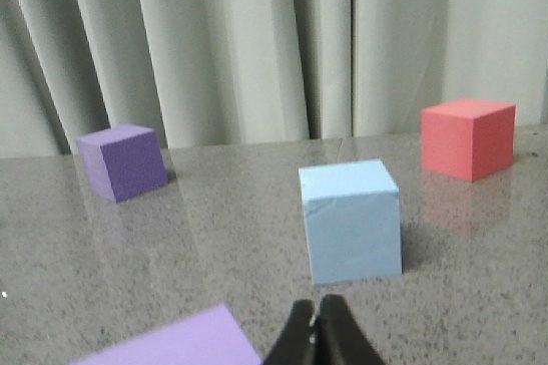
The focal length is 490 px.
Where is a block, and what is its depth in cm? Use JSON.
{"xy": [351, 199], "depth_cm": 30.4}
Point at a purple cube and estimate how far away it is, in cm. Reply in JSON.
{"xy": [121, 155], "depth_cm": 49.2}
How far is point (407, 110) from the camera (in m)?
0.630
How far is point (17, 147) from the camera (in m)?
0.704
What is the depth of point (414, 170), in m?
0.497
